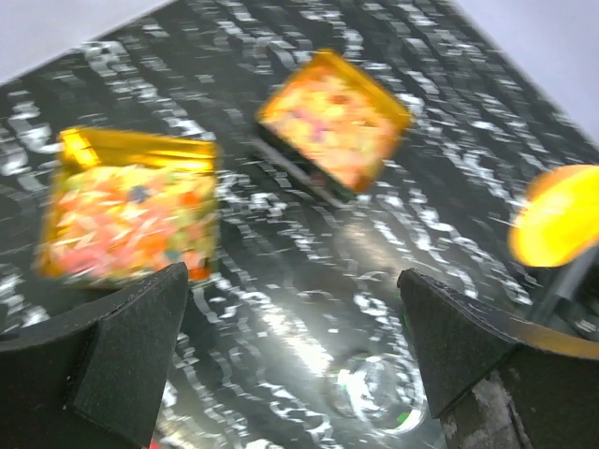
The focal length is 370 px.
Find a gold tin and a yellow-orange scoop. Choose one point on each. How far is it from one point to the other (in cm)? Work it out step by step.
Gold tin: pixel (103, 161), depth ≈ 44.3 cm
Yellow-orange scoop: pixel (554, 229), depth ≈ 21.5 cm
Difference across the image ≈ 40.1 cm
Depth difference = 44.3 - 21.5 = 22.8 cm
Distance = √(difference across the image² + depth difference²) = √(40.1² + 22.8²) = 46.1 cm
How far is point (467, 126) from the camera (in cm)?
61.8
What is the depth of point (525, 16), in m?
0.677
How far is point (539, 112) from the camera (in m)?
0.674
